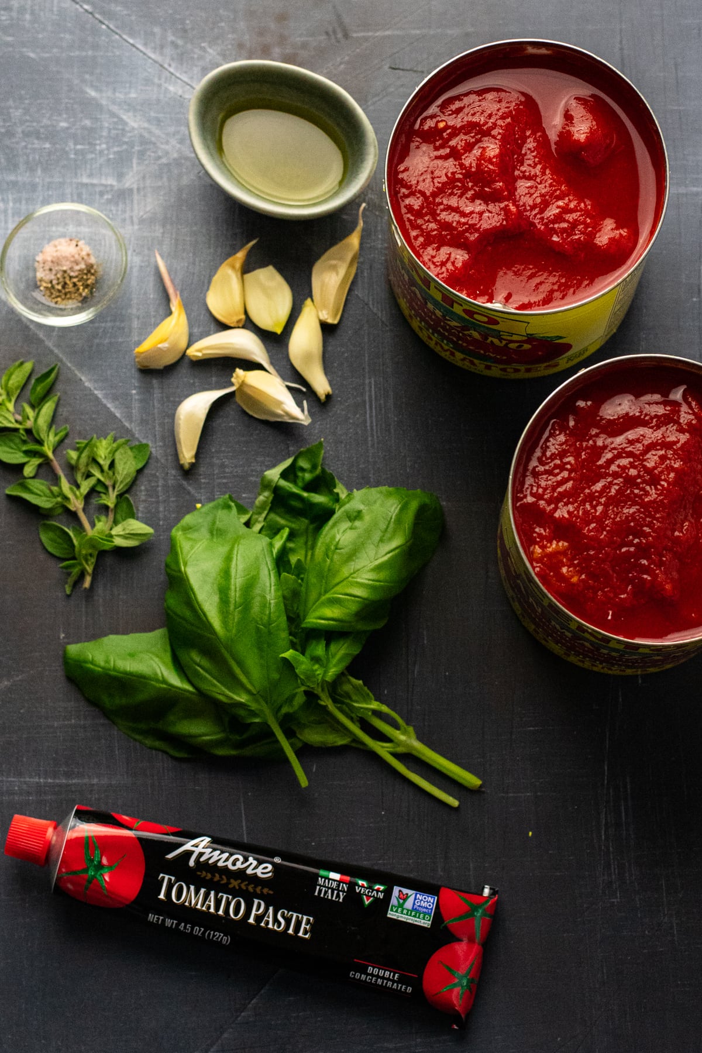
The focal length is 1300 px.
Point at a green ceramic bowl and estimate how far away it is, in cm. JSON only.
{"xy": [288, 99], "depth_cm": 51.7}
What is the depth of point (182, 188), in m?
0.54
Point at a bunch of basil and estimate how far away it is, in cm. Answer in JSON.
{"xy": [271, 626], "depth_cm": 48.8}
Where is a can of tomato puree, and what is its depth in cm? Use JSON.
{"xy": [521, 205], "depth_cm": 46.0}
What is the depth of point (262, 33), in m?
0.54
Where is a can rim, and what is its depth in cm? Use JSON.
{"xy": [600, 62], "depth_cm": 46.0}
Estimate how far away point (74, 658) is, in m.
0.51
